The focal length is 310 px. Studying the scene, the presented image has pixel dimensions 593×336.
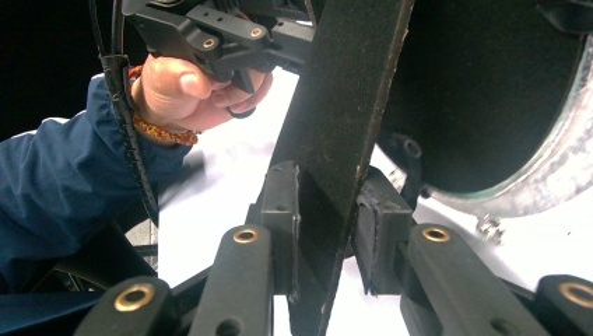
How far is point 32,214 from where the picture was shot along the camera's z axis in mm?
288

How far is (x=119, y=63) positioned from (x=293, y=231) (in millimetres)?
231

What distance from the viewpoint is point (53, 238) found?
0.308 m

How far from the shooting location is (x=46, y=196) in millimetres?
288

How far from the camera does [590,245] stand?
0.138 metres

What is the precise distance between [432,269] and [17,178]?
366mm

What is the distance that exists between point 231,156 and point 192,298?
0.802ft

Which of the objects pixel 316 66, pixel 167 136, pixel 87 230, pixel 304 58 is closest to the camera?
pixel 316 66

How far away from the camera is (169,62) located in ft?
0.573

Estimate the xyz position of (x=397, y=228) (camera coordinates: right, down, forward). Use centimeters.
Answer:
(2.3, 1.4, 6.8)

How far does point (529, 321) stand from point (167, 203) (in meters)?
0.308

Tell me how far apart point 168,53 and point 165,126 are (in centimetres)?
10.5

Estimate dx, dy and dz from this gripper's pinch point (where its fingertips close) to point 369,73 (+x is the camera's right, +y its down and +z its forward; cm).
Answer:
(1.0, -3.0, -3.7)

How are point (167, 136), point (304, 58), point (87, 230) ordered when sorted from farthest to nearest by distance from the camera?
point (87, 230) → point (167, 136) → point (304, 58)

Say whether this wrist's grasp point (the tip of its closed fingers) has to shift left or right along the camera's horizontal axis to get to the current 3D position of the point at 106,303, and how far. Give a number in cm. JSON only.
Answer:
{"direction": "left", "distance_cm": 4.2}

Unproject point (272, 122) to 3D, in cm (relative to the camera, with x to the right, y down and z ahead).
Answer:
(-2.4, -4.5, 30.6)

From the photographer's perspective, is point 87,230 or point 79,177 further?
point 87,230

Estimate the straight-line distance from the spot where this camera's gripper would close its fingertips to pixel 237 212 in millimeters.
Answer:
142

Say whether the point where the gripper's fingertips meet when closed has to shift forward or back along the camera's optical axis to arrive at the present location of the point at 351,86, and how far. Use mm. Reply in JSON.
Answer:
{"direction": "back", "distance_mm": 30}

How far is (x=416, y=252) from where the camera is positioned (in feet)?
0.203

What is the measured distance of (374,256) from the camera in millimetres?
71

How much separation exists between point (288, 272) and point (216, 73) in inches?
4.61

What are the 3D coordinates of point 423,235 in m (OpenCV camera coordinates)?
(0.027, 0.015, 0.065)

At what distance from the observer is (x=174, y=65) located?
17.3 centimetres

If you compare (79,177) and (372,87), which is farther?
(79,177)

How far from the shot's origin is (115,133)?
0.884ft

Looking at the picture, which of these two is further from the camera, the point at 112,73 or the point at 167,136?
the point at 167,136
